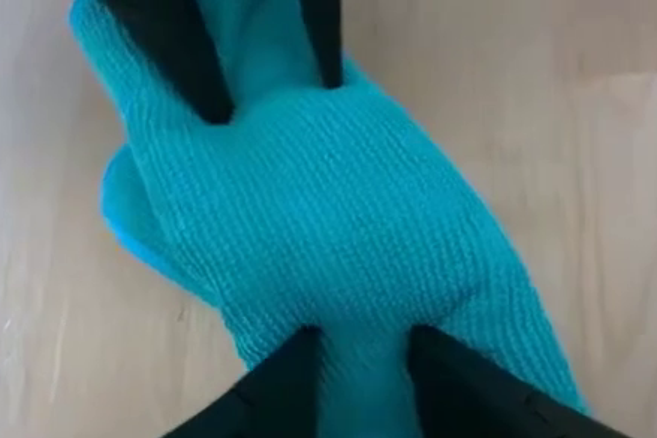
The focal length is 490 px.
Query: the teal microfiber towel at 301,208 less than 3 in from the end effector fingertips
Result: yes
